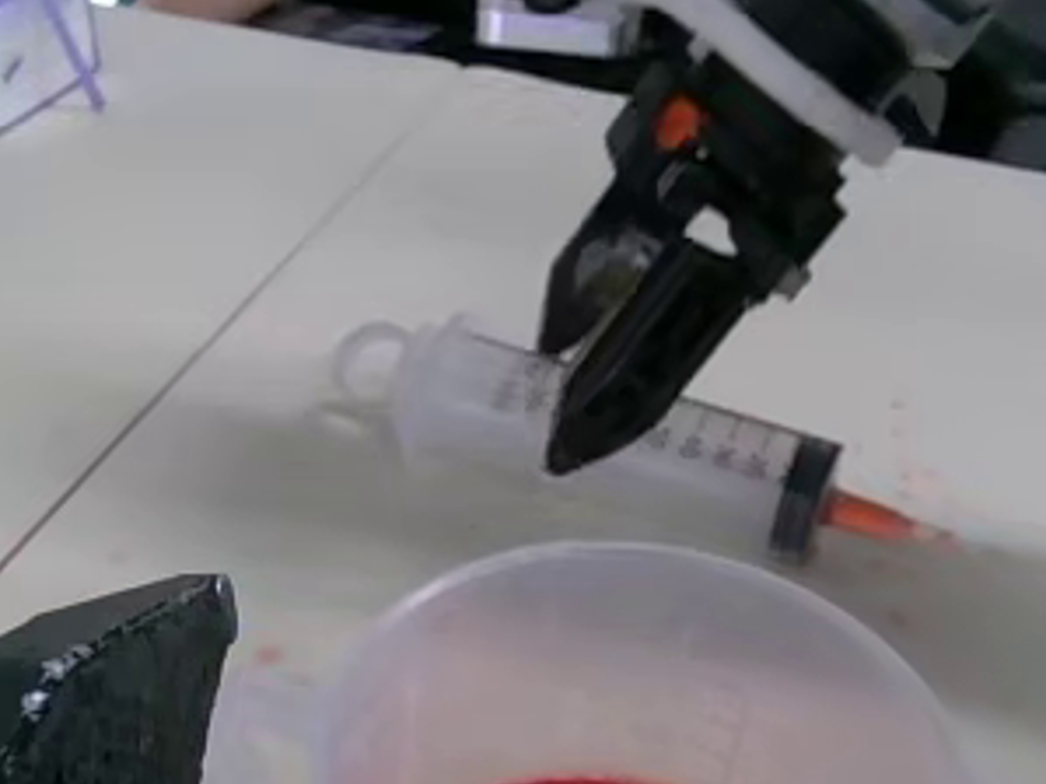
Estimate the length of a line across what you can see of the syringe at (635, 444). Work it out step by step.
Physical size ≈ 18.3 cm
Edges: (337, 363), (911, 519)
Apparent size = sqrt((911 - 337)^2 + (519 - 363)^2) = 595 px
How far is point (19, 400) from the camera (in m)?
0.402
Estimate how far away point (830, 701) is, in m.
0.221
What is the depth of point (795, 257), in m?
0.332
